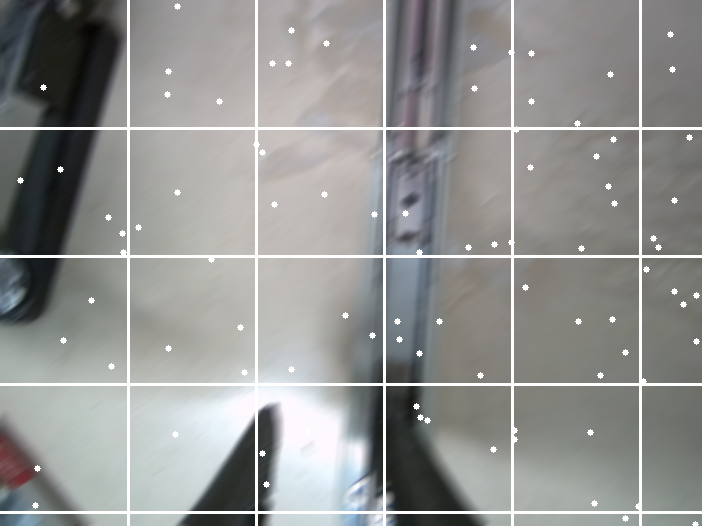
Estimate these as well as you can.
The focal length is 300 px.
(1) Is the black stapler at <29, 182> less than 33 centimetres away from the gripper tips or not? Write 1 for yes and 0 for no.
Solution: 1
